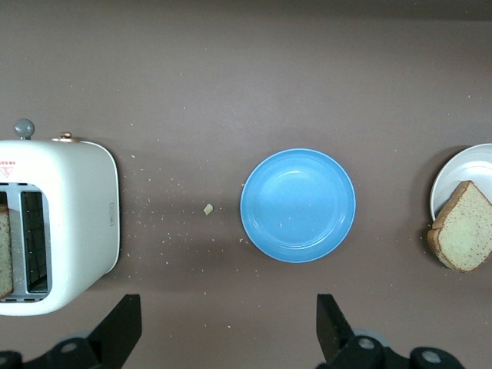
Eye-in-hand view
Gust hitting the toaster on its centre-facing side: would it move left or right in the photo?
Left

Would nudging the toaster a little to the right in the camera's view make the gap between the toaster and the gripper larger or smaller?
Smaller

